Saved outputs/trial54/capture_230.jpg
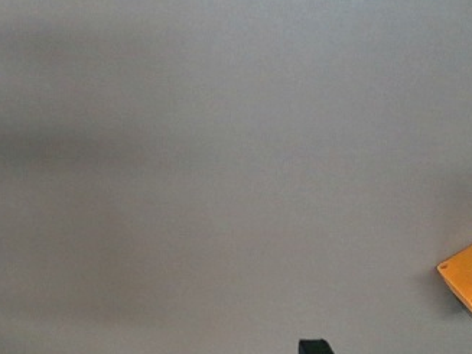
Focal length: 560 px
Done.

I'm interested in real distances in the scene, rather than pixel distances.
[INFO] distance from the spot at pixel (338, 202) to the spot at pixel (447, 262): 5 in
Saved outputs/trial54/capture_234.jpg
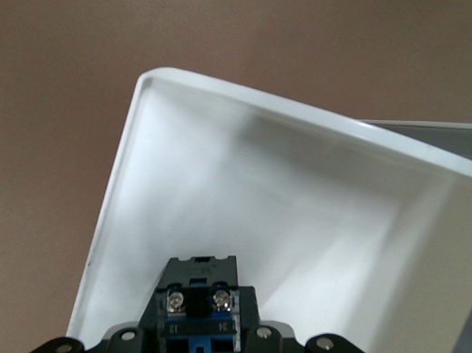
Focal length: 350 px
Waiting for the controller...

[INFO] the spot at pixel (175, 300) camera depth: 5 in
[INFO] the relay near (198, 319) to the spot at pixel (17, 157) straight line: 11 in
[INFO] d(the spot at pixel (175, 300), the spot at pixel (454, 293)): 4 in
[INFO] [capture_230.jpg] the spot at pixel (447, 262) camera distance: 24 in
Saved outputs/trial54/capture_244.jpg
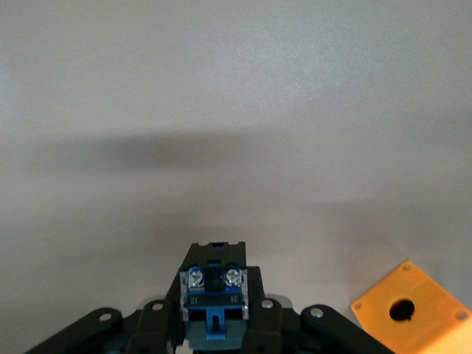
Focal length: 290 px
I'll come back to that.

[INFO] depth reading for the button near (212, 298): 5 in
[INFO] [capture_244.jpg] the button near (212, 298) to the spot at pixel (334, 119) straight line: 7 in
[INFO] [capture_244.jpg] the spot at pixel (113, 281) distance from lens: 10 in
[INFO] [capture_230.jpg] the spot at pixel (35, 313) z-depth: 23 in
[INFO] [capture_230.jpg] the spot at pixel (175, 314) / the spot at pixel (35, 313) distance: 6 in
